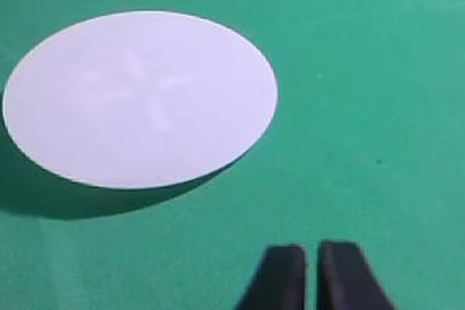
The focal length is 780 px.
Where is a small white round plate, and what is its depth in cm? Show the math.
Location: (133, 100)
Edges: (3, 100), (275, 100)
Size in pixels = 275 - 3 = 272 px
Physical size ≈ 11.6 cm
Distance from the camera = focal length × physical size / size in pixels = 780 × 11.6 / 272 = 33.3 cm
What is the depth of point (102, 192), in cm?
30.7
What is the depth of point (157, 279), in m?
0.273
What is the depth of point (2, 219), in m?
0.300
